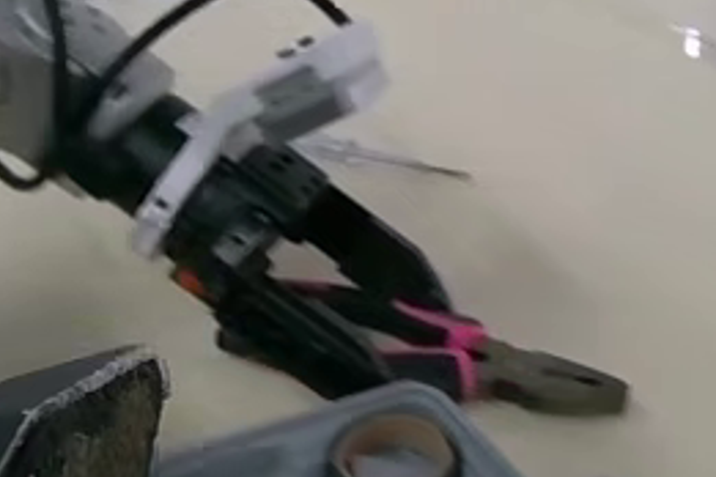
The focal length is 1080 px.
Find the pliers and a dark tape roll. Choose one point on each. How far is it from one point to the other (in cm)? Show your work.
Pliers: pixel (437, 349), depth ~ 40.0 cm
Dark tape roll: pixel (371, 439), depth ~ 35.6 cm
Offset in the image plane ~ 3.6 cm
Depth offset = 40.0 - 35.6 = 4.4 cm
Straight-line distance = sqrt(offset in the image plane**2 + depth offset**2) = sqrt(3.6**2 + 4.4**2) = 5.7 cm
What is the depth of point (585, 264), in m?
0.483
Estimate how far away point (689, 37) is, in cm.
76.5
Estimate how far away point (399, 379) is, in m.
0.386
